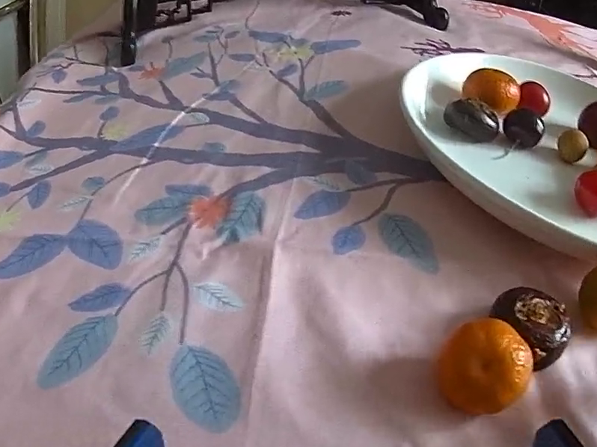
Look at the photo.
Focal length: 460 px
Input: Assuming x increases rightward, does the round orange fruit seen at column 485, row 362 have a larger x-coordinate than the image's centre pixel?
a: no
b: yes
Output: b
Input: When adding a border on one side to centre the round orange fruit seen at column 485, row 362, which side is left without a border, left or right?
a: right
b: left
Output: b
